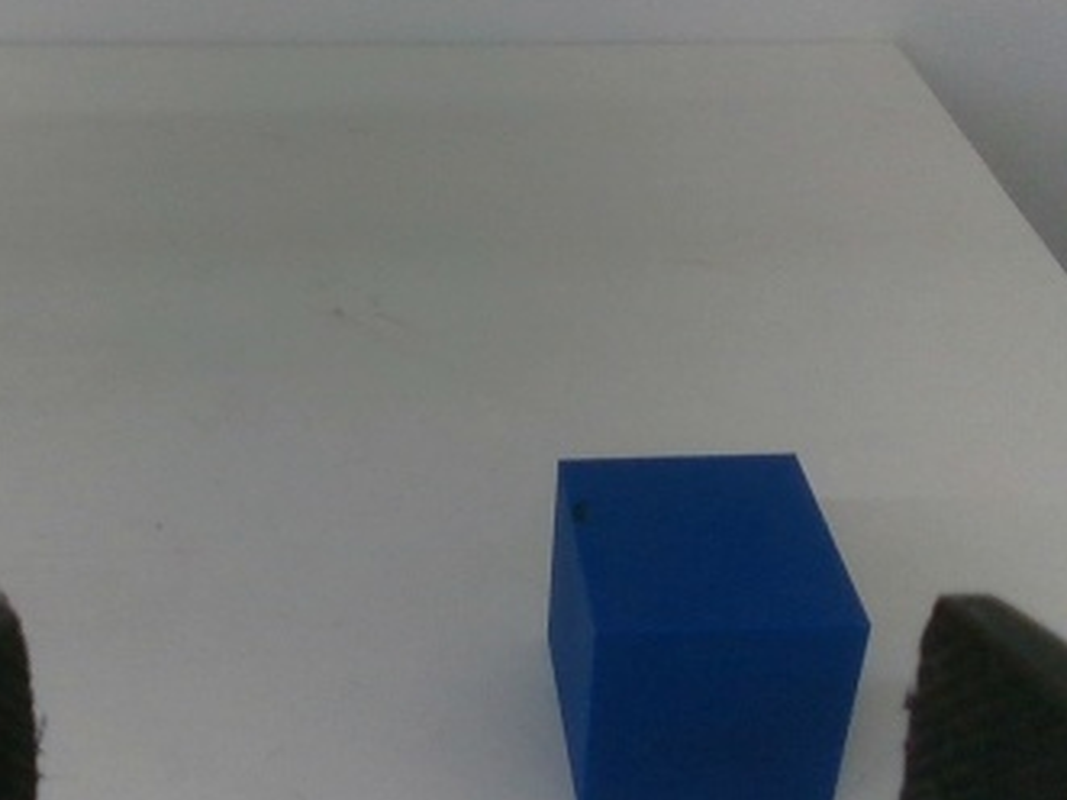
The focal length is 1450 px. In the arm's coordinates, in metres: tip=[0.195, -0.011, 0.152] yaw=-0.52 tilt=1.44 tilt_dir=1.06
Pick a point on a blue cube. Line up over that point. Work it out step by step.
Blue cube: at (710, 627)
Going straight down, the gripper lands: below the image
Error right in the image ≈ 0.047 m
Error up in the image ≈ 0.111 m
Image right, in the arm's axes = (cos(yaw), sin(yaw)) = (cos(-0.52), sin(-0.52)) = (0.868, -0.497)
Image up, in the arm's axes = (-sin(yaw), cos(yaw)) = (0.497, 0.868)
Move = error right * image right + error up * image up = 0.047 * (0.868, -0.497) + 0.111 * (0.497, 0.868) = (0.096, 0.073) m
Goal = tip + move = (0.195, -0.011) + (0.096, 0.073) = (0.291, 0.062) m
Length of the move = sqrt(0.096^2 + 0.073^2) = 0.121 m
Lined up already (within 0.02 m)? 0.121 >= 0.02, so no
